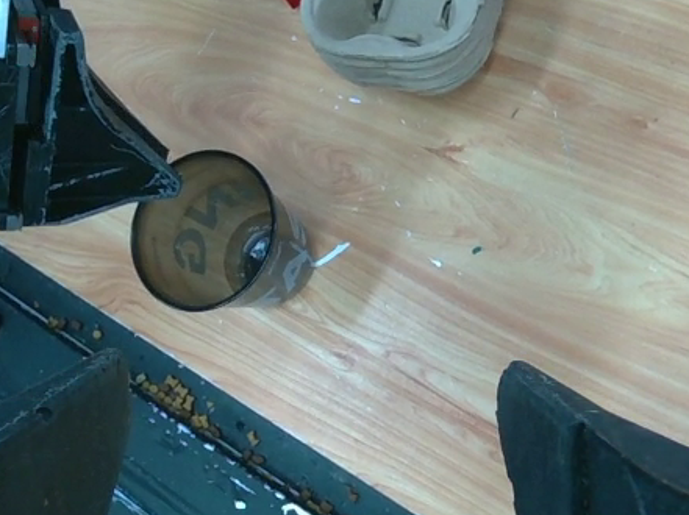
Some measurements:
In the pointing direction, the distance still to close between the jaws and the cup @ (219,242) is 19.9 centimetres.
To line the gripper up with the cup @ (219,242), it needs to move 6.7 centimetres to the left.
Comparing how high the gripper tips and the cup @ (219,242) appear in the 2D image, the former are lower.
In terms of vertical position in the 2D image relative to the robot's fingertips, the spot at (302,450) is further down.
